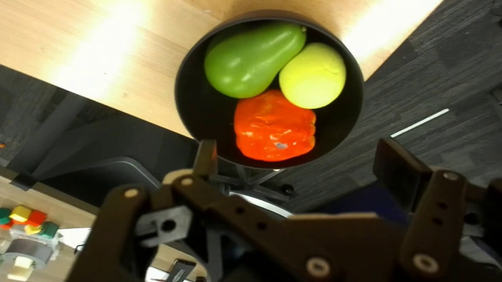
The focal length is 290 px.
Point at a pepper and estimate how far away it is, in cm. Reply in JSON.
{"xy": [276, 129], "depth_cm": 26.8}
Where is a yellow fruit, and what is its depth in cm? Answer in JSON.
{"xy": [313, 76], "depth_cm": 24.5}
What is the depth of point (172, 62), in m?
0.311
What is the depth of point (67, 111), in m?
1.139
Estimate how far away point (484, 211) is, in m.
0.111
